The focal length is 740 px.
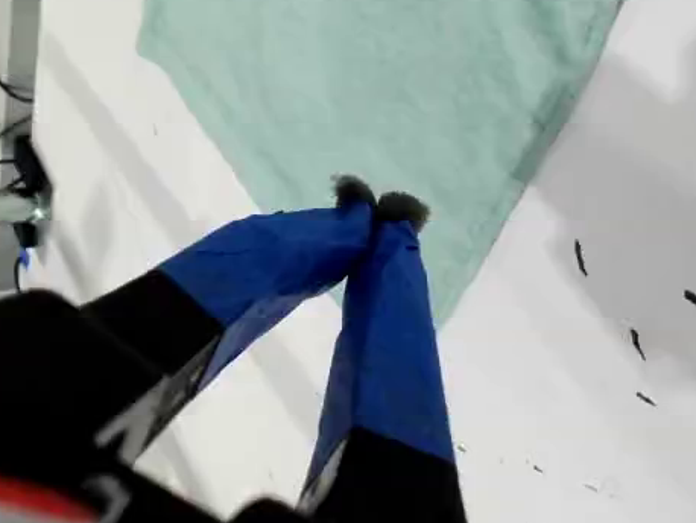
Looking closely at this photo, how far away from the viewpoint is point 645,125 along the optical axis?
0.656 ft

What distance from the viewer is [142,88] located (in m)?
0.443

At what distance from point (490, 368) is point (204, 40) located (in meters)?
0.225

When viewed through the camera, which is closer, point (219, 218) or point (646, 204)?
point (646, 204)

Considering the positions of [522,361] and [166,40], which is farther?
[166,40]

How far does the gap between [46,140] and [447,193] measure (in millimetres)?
420

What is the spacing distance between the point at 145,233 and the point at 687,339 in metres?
0.355

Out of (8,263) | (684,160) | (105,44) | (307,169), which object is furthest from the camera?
(8,263)

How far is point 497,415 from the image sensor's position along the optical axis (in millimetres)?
253

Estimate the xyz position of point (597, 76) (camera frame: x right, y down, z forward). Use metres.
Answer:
(0.070, -0.052, 0.209)

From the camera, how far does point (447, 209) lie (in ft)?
0.872

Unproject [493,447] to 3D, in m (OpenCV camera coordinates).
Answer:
(0.050, 0.065, 0.257)

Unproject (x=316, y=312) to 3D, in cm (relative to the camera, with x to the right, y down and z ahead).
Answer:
(-1.4, 2.3, 33.8)

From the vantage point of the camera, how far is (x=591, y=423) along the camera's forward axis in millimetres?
228

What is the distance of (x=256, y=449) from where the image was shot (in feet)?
1.318

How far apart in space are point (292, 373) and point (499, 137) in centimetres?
16.9

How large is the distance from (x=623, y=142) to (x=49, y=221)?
0.518 m

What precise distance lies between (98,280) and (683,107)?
454 millimetres

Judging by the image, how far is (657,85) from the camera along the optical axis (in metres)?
0.196

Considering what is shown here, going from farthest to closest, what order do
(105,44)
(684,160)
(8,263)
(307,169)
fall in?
(8,263)
(105,44)
(307,169)
(684,160)

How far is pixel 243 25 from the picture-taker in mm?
347

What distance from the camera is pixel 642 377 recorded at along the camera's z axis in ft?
0.701

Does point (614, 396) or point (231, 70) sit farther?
point (231, 70)
